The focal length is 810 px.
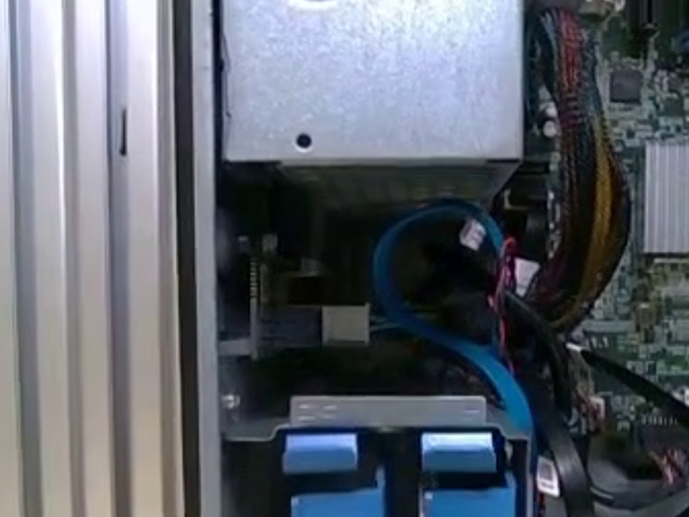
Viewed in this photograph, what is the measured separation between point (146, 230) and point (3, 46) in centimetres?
9.5

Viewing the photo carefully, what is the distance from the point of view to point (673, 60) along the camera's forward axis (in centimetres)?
30.9

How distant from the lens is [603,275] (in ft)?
0.80

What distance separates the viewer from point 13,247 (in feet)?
1.14

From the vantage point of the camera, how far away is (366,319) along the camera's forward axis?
23.4 cm

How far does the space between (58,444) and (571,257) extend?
0.743 ft

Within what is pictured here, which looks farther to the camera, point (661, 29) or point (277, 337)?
point (661, 29)

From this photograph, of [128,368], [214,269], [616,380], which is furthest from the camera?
[128,368]

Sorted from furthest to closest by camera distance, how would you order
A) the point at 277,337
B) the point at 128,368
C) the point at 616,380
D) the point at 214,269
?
the point at 128,368, the point at 616,380, the point at 277,337, the point at 214,269

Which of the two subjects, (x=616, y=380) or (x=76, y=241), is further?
(x=76, y=241)

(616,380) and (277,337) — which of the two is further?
(616,380)

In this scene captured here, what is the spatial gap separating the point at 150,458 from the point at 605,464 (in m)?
0.19

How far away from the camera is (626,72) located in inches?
12.18

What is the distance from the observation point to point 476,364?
0.737 ft

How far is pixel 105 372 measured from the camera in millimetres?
343

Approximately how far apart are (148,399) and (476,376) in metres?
0.17

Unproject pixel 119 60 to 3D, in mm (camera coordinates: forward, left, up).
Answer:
(351, 91, 80)

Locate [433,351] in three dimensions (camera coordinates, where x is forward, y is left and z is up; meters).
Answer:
(0.239, -0.027, -0.028)

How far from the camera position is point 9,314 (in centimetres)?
34.6

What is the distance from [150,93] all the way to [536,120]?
0.521ft

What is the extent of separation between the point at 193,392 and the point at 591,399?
0.19 m

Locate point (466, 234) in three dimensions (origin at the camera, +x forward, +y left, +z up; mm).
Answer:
(246, -37, 7)

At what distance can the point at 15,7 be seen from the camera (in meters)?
0.35
